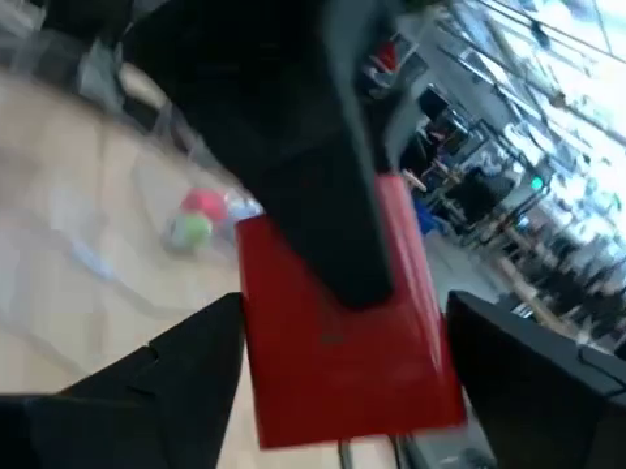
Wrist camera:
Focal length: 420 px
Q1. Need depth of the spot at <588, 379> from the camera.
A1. ~6.1 cm

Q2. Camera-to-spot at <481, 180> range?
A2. ~448.4 cm

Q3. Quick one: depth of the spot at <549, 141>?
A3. ~421.4 cm

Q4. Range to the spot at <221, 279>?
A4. ~41.3 cm

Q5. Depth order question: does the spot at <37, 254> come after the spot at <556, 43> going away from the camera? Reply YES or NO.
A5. NO

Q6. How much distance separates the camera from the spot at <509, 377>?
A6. ~7.7 cm

